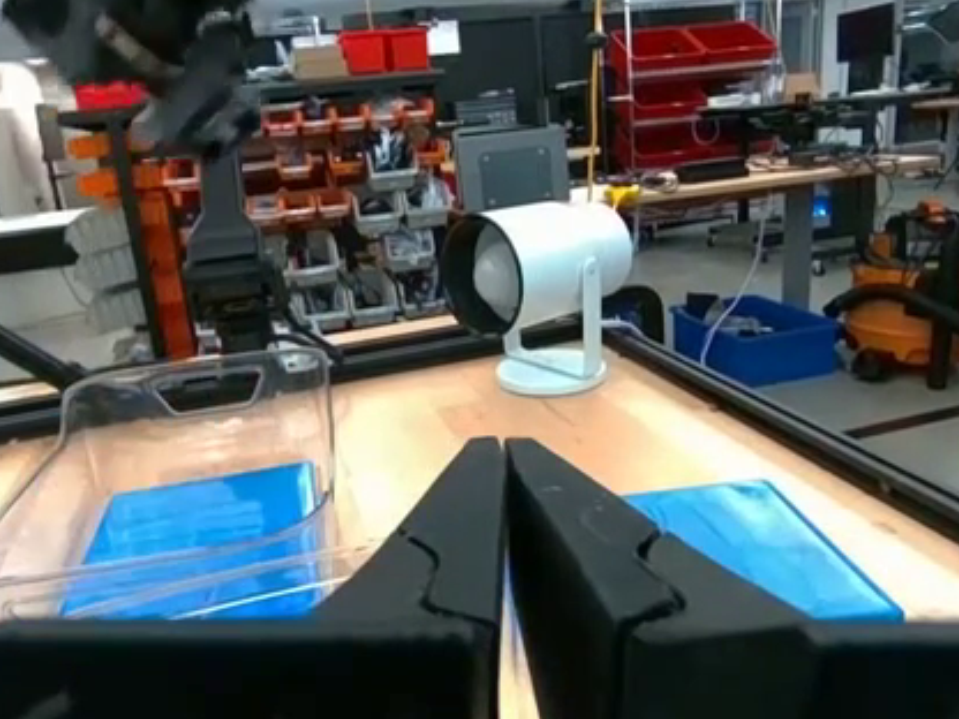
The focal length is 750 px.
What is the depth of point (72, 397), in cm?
68.6
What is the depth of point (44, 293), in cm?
299.5
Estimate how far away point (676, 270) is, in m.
3.524
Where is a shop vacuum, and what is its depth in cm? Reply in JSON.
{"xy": [916, 307], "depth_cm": 240.6}
